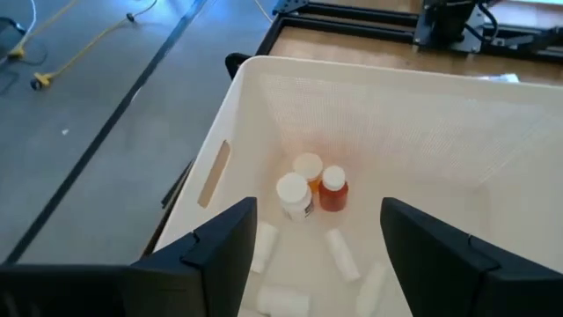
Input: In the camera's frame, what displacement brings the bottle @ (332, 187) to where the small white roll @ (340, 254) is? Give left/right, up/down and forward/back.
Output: 0.7 in to the right, 4.0 in down and 1.5 in forward
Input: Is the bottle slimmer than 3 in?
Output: Yes
